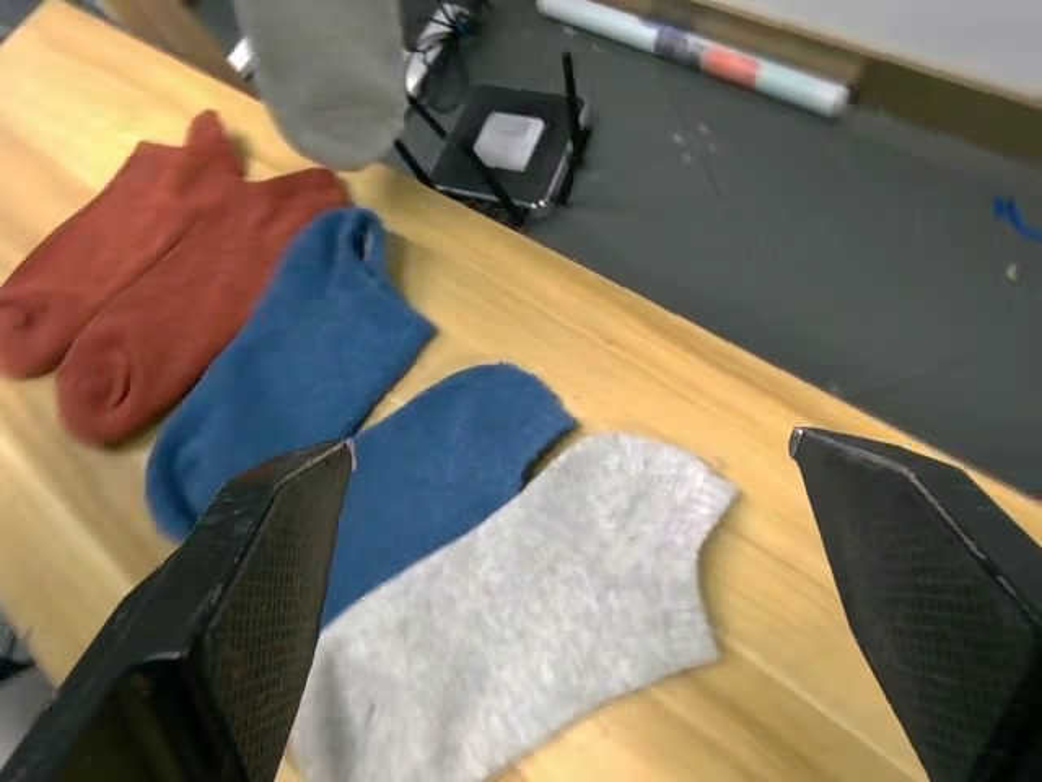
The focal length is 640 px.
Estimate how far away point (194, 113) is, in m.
0.404
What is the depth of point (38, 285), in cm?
36.9
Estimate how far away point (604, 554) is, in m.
0.240
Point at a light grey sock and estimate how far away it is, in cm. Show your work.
Position in the image: (562, 606)
Opposite edges: (468, 535), (566, 724)
Size in pixels = sqrt((566 - 468)**2 + (724 - 535)**2) = 213 px
Physical size ~ 7.7 cm
Depth = focal length * physical size / size in pixels = 640 * 7.7 / 213 = 23.1 cm
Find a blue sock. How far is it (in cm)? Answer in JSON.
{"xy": [331, 338], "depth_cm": 30.4}
